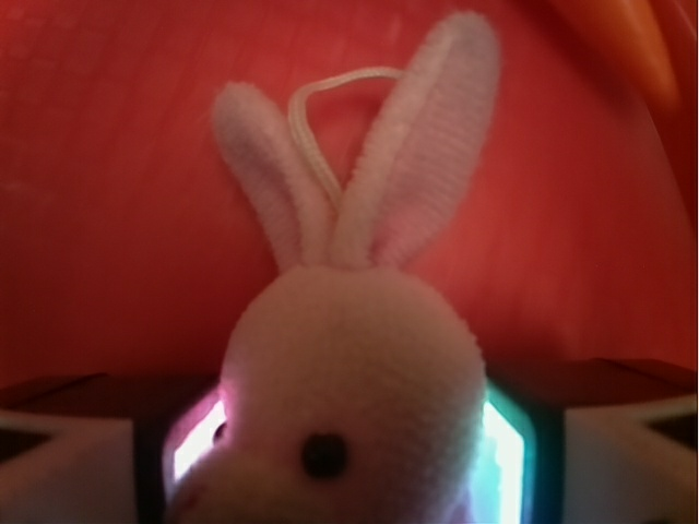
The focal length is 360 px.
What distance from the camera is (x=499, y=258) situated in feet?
0.323

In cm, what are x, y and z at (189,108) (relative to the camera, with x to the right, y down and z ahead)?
(-3.7, -4.1, 9.1)

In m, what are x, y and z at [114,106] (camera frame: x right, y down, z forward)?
(-0.056, -0.042, 0.089)

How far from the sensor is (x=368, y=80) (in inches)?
3.79

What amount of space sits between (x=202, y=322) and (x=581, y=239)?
0.108m

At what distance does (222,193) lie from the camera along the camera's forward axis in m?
0.092

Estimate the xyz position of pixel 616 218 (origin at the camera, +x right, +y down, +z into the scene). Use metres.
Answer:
(0.086, -0.015, 0.103)

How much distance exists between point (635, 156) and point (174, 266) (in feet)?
0.459

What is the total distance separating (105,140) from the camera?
0.089 metres

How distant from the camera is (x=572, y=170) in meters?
0.102

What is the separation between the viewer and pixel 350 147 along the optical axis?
0.308 feet

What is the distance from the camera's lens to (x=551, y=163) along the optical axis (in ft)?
0.332

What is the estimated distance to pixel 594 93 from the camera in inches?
4.10

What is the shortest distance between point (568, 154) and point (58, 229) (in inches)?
5.58

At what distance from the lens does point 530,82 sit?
0.102 metres

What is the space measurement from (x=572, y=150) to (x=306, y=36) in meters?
0.084

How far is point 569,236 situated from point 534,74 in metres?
0.049
